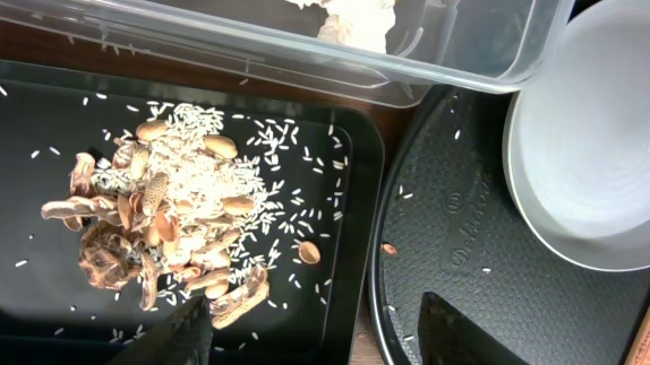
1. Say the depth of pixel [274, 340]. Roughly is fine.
I'd say 26 centimeters.
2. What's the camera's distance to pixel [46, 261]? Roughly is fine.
Pixel [46, 261] sits about 23 centimeters away.
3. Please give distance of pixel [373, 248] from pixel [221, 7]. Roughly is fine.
Best guess: 17 centimeters.
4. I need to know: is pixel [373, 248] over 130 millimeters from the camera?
yes
